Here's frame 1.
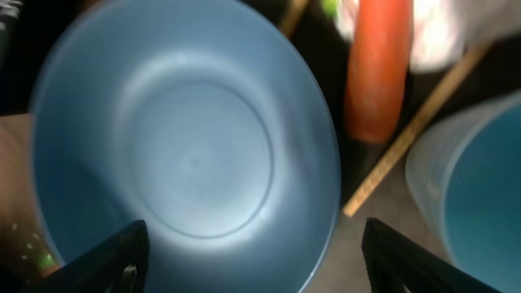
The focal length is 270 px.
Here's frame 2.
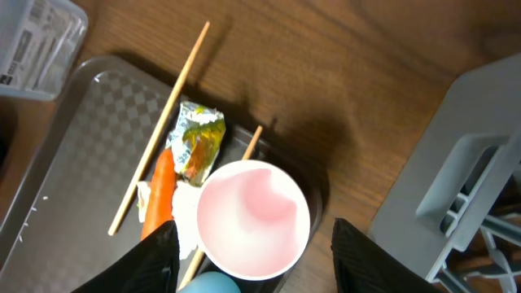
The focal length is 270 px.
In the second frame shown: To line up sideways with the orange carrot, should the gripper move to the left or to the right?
left

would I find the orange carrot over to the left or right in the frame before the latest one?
right

